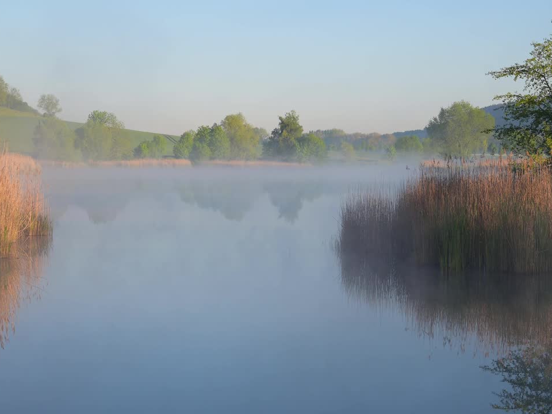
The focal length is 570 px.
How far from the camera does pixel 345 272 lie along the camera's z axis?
29.4ft

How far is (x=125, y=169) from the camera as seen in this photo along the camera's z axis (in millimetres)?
55423

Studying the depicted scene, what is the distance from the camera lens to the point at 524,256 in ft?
27.3

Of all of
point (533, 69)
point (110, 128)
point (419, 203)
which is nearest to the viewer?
point (419, 203)

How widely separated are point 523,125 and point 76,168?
4715 centimetres

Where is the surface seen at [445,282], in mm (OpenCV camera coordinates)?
(2311, 1029, 7839)

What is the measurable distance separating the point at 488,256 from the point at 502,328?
9.12 feet

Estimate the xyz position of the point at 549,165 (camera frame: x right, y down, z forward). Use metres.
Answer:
(5.94, -0.89, 12.58)

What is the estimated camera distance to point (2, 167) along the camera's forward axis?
10283 mm

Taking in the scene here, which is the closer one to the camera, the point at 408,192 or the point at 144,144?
the point at 408,192

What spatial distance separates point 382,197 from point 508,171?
8.66 feet

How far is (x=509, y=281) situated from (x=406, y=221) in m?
2.39

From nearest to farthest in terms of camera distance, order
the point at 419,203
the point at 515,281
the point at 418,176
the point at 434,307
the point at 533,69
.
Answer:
the point at 434,307 → the point at 515,281 → the point at 419,203 → the point at 418,176 → the point at 533,69

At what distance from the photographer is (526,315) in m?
6.28

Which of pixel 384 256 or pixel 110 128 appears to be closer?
pixel 384 256

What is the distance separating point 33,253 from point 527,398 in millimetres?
8516

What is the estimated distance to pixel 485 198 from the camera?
8669 mm

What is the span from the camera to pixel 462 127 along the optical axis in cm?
6890

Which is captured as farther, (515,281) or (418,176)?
(418,176)

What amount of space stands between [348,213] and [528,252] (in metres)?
3.62

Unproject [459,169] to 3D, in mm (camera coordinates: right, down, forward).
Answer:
(3268, -671, 10260)

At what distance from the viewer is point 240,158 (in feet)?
226

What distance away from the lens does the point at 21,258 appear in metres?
9.47
